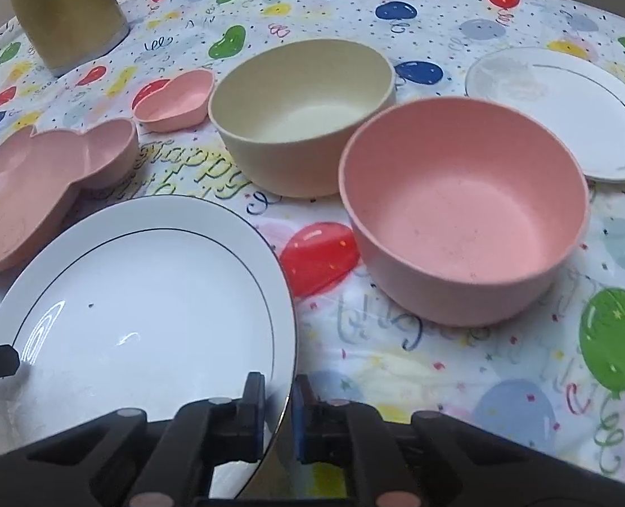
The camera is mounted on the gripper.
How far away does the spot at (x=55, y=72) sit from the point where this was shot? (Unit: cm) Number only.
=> 47.9
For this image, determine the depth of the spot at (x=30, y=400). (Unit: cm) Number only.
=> 16.9
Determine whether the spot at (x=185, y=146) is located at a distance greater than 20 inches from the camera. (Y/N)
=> N
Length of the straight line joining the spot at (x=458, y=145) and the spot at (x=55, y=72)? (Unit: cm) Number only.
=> 55.7
